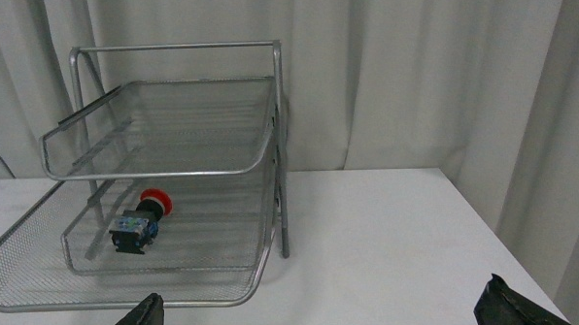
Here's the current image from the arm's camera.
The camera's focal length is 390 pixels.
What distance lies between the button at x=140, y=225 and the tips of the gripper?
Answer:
33 centimeters.
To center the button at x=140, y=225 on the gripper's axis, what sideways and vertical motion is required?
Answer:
Left 15 centimeters and down 14 centimeters.
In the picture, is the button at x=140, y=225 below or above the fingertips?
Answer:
Above.
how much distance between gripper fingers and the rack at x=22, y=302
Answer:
35 centimeters.
